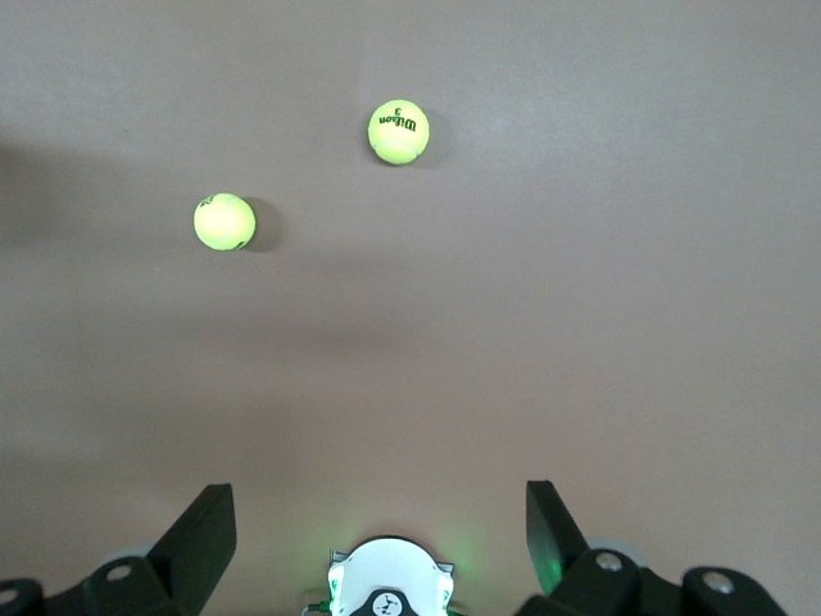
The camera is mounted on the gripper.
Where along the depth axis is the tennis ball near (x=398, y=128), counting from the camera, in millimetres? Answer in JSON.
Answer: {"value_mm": 533}
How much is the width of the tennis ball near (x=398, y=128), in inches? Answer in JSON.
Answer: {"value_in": 2.6}
